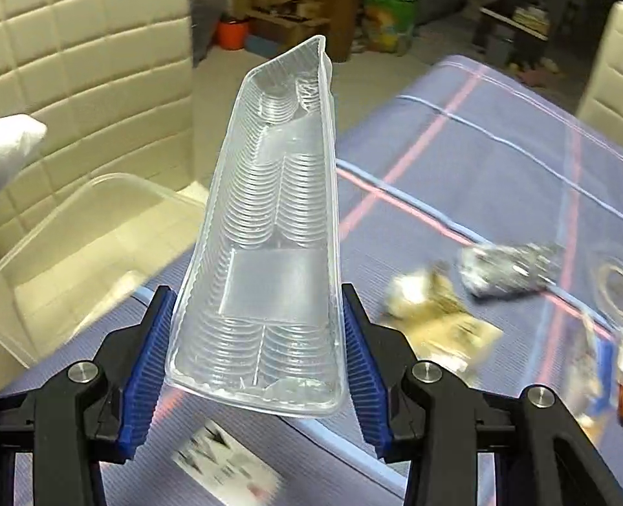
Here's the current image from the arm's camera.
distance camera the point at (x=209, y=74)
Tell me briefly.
Close to 190.4 cm.
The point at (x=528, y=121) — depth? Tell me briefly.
It's 41.6 cm away.
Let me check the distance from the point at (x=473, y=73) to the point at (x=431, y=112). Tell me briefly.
Best guess: 17.7 cm.
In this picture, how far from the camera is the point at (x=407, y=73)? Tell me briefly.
The point at (x=407, y=73) sits about 225.9 cm away.
